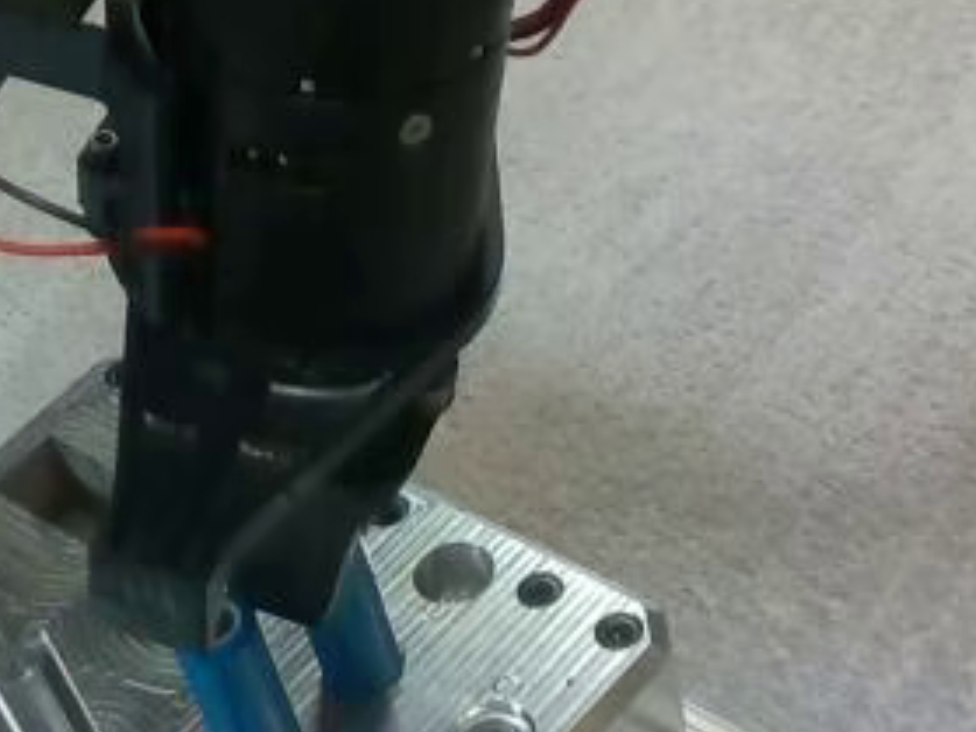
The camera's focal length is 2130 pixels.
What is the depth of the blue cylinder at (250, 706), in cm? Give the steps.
Real size ≈ 1.7 cm
Edges: (209, 724), (286, 691)
Apparent size = √((286 - 209)² + (724 - 691)²) = 84 px
Distance from the camera = focal length × real size / apparent size = 2130 × 1.7 / 84 = 43.1 cm
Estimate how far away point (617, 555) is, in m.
0.531
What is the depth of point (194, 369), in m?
0.350
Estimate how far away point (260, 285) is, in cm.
33.9
